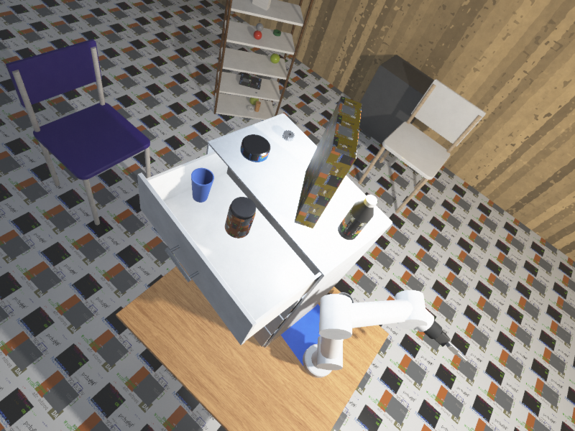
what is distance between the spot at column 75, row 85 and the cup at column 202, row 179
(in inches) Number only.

51.2

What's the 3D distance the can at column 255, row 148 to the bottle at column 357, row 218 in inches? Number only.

14.0

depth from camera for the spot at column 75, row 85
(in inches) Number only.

75.4

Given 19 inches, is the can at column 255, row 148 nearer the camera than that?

no

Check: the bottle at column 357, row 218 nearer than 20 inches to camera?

no

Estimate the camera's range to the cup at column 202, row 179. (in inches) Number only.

43.8

